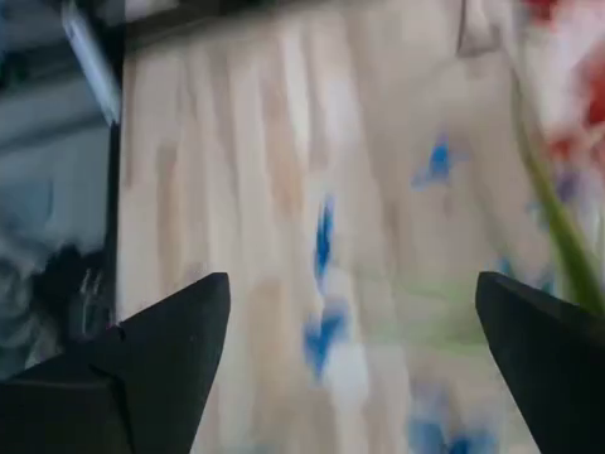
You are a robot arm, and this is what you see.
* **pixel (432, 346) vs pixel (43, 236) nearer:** Pixel (432, 346)
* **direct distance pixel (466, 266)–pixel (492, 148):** 15.0 centimeters
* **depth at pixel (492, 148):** 48.1 centimeters
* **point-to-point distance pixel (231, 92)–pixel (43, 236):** 58.0 centimeters
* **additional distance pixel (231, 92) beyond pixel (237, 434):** 14.2 centimeters
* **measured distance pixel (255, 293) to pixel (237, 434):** 16.0 centimeters
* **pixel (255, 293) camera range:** 51.2 centimeters
